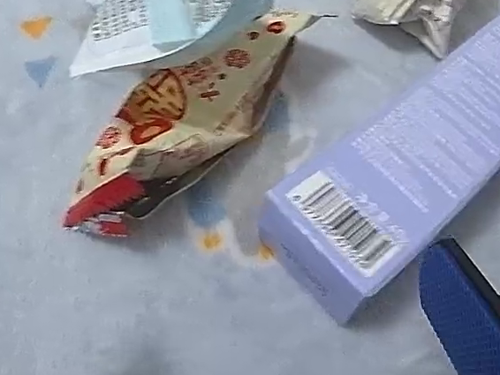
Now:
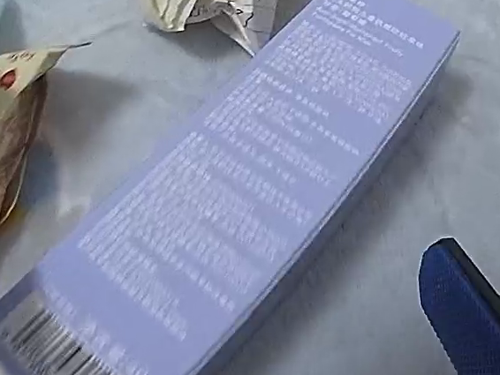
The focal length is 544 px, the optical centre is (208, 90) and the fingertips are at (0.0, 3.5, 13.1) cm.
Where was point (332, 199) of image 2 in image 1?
out of view
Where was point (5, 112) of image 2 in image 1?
[277, 50]
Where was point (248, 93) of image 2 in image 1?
[456, 70]
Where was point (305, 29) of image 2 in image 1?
[488, 38]
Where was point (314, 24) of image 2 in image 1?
[493, 36]
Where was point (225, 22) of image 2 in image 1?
[418, 27]
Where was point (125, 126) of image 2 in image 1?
[337, 88]
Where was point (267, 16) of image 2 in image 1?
[451, 27]
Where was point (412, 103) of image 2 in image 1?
out of view
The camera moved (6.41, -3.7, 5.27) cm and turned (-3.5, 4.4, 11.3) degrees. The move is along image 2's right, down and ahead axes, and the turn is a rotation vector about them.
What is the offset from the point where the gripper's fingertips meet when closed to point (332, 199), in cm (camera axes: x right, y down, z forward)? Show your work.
Match in image 1: out of view, so can't triangulate
Estimated depth ≈ 12.3 cm
Right of the camera ≈ 2.9 cm
Down from the camera ≈ 2.6 cm
Offset = (right, down, depth) − fingertips = (2.9, 2.6, 12.3) − (0.0, 3.5, 13.1) = (2.9, -0.9, -0.8) cm
Between the fingers? maybe
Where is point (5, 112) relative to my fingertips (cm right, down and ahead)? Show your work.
Match in image 1: (277, 50)
Lens distortion: noticeable, but triangulation still works here
With the camera's turn undone = (277, 50) rotated by (3.5, -4.4, -11.3) degrees = (223, 8)
Shift in x = 223 − 5 = 218 px
Pixels from centre = 223 − 208 = 15 px
Depth = (focal length × move right − pixels from centre × move ahead) / shift = (544 × 6.41 − 15 × 5.27) / 218 = (3487.04 − 79.05) / 218 = 3407.99 / 218 = 15.6 cm
Right of the camera ≈ -6.1 cm
Down from the camera ≈ 0.7 cm
Offset = (right, down, depth) − fingertips = (-6.1, 0.7, 15.6) − (0.0, 3.5, 13.1) = (-6.1, -2.8, 2.5) cm
Between the fingers? no
